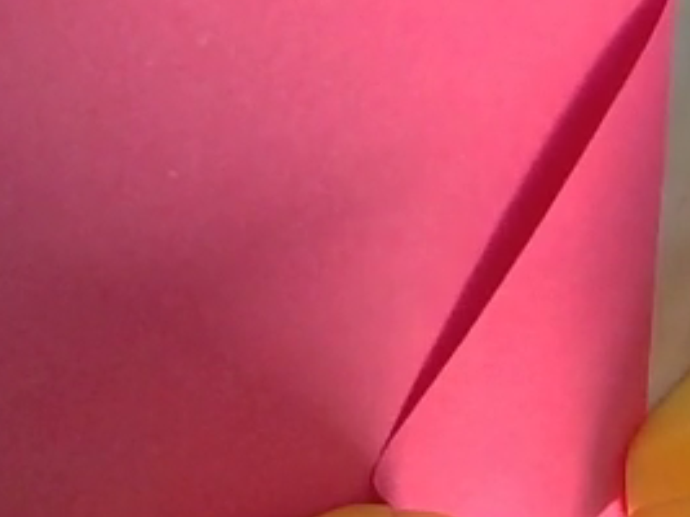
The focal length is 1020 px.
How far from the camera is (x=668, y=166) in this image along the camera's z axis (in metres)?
0.10

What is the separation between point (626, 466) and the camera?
0.373ft

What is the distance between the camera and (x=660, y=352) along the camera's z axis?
0.379 feet

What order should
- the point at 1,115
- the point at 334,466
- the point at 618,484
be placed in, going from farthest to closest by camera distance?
the point at 618,484 → the point at 334,466 → the point at 1,115

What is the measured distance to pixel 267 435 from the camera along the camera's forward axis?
0.08 meters

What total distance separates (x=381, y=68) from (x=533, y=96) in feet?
0.06

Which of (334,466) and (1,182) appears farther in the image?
(334,466)

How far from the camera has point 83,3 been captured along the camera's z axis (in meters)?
0.06

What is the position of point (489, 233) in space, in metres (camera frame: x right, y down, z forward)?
(0.013, -0.002, 0.090)

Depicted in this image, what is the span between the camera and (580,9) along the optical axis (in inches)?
3.40

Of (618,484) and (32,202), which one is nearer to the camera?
(32,202)

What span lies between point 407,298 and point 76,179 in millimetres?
32

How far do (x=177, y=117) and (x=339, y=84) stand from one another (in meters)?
0.01

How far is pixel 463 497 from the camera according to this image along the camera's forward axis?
0.333 ft

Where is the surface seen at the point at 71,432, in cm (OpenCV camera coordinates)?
(-1.9, 1.2, 7.1)

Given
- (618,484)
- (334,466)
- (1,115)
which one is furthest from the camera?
(618,484)

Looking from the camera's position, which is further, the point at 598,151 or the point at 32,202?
the point at 598,151

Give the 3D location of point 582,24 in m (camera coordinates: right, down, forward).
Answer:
(0.021, -0.020, 0.087)

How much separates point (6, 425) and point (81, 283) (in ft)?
0.03

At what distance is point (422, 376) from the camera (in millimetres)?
91

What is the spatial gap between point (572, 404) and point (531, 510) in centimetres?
1.2

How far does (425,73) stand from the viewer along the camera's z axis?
0.08 meters
